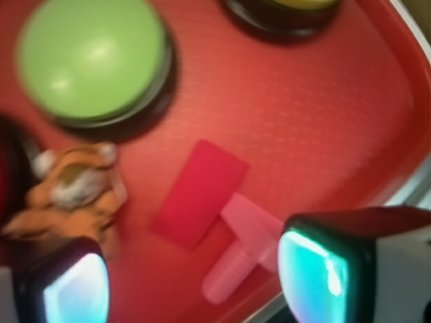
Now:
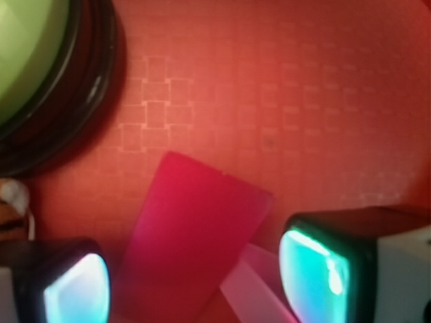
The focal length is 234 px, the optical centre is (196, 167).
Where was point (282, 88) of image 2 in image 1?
[267, 112]
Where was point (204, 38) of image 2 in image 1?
[226, 76]
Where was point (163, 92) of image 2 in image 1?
[198, 105]
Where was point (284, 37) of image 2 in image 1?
[273, 82]
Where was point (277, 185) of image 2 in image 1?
[256, 167]
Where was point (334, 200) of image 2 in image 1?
[288, 181]
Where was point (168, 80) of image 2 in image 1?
[202, 99]
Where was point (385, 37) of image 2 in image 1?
[338, 87]
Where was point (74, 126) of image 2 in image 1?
[150, 119]
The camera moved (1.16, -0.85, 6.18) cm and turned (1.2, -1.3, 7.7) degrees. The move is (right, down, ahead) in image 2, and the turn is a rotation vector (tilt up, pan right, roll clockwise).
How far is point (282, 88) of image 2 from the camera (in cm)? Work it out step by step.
Same point in image 1: (267, 112)
Lens distortion: small
Without the rotation = (267, 112) rotated by (-1.2, 1.3, -7.7) degrees = (265, 107)
Disparity in y = 107 - 88 = 19 px
Pixels from centre = 107 - 167 = -60 px
Depth = (focal length * move down - pixels from centre * move ahead) / disparity = (234 * (-0.85) - (-60) * 6.18) / 19 = (-198.9 - (-370.8)) / 19 = 171.9 / 19 = 9.0 cm
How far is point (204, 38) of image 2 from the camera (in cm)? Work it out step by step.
Same point in image 1: (226, 76)
Lens distortion: small
Without the rotation = (226, 76) rotated by (-1.2, 1.3, -7.7) degrees = (219, 78)
Disparity in y = 78 - 38 = 40 px
Pixels from centre = 78 - 167 = -89 px
Depth = (focal length * move down - pixels from centre * move ahead) / disparity = (234 * (-0.85) - (-89) * 6.18) / 40 = (-198.9 - (-550.02)) / 40 = 351.12 / 40 = 8.8 cm
